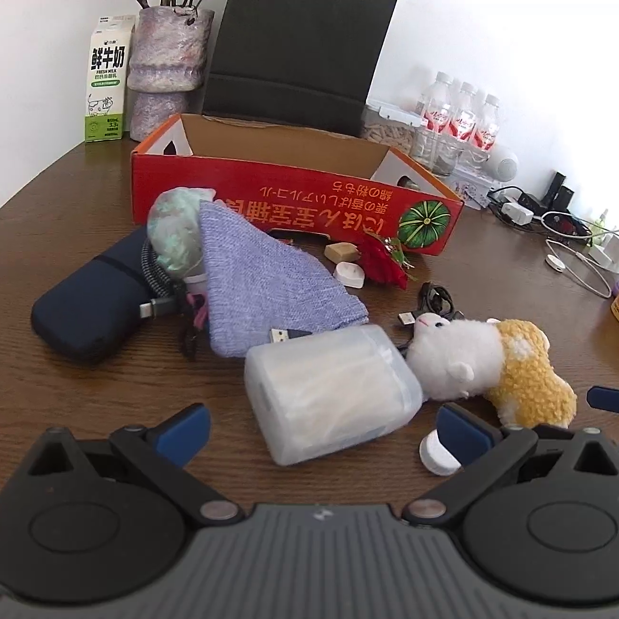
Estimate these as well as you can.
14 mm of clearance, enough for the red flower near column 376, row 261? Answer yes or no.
no

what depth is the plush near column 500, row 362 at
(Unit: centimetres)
It's 22.3 cm away.

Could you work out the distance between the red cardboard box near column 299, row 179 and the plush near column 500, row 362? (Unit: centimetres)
Somewhere around 22.0 cm.

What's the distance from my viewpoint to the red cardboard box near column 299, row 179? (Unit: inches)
That's 11.5 in.

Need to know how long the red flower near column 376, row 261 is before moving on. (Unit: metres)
Estimated 0.047 m.

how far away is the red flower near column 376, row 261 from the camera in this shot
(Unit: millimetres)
It's about 301 mm away.

